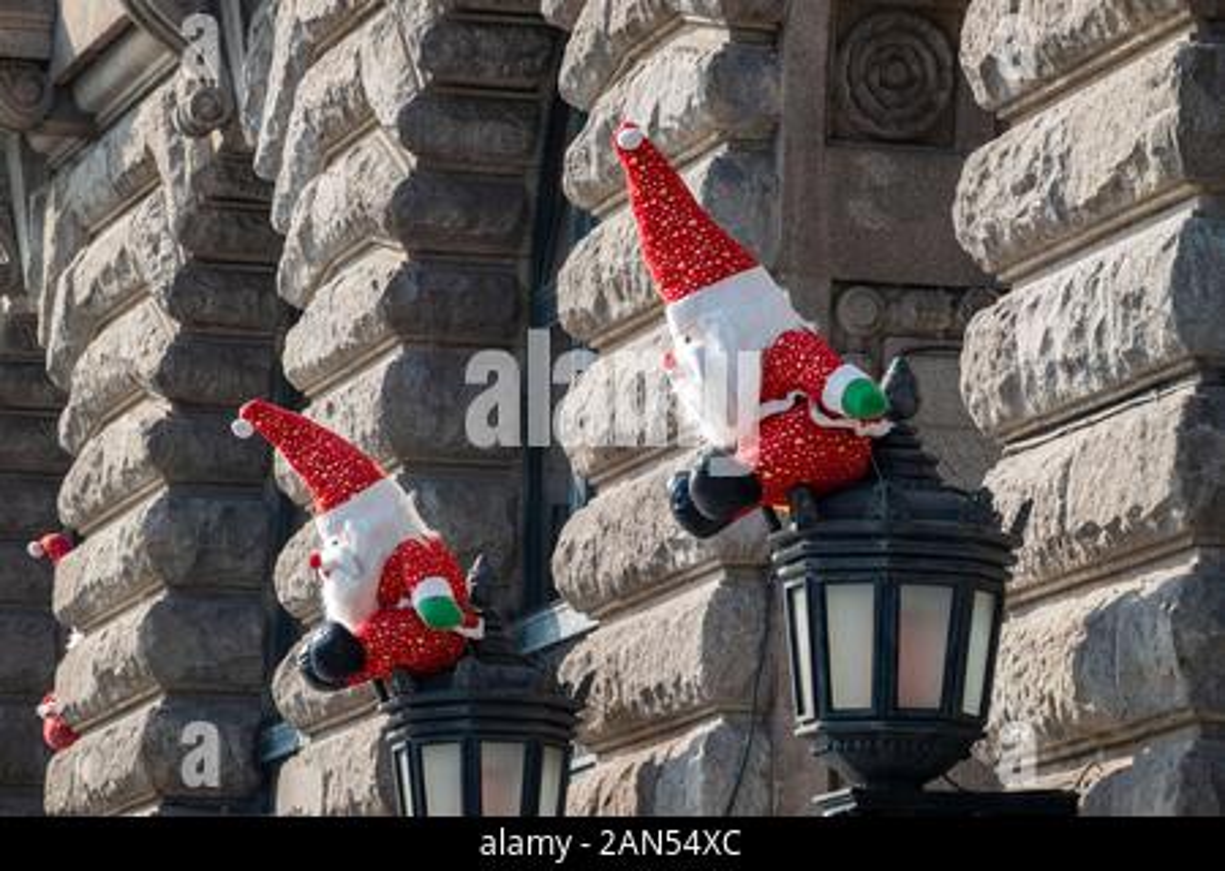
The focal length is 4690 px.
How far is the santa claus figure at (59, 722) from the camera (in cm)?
1917.2
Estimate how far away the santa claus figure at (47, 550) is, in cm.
1879.7
